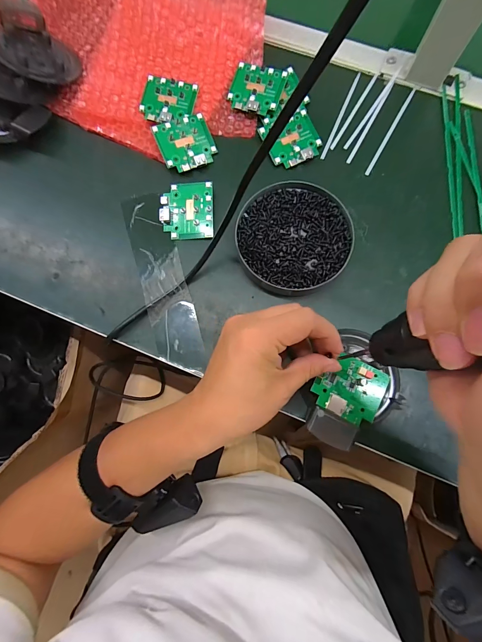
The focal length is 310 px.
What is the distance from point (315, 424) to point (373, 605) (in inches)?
6.95

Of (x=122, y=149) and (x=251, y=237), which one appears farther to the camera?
(x=122, y=149)

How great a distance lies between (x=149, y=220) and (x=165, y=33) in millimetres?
227

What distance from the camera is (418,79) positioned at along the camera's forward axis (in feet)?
1.163

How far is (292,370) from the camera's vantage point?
241 mm

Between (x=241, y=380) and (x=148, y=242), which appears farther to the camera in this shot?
(x=148, y=242)

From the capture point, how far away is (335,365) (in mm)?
253

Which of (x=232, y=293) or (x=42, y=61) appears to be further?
(x=42, y=61)

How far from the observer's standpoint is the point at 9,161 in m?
0.344

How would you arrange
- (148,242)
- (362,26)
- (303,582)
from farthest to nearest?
(362,26), (148,242), (303,582)

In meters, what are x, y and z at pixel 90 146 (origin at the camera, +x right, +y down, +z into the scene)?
(-0.171, -0.198, 0.348)

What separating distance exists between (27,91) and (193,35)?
0.195m

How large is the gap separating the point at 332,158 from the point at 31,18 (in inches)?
14.68

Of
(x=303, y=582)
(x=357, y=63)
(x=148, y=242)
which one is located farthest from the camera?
(x=357, y=63)

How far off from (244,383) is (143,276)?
0.166 m

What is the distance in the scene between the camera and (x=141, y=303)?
1.004 feet

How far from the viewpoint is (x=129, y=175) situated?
1.116 ft

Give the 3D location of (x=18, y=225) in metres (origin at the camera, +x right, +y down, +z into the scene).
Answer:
(-0.237, -0.102, 0.328)

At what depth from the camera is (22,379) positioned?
81.9 centimetres

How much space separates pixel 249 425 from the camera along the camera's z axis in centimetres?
22.6

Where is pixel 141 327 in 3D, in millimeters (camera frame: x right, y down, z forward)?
(-98, 7, 305)

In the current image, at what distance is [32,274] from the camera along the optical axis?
316 millimetres

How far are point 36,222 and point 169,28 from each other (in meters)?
0.270
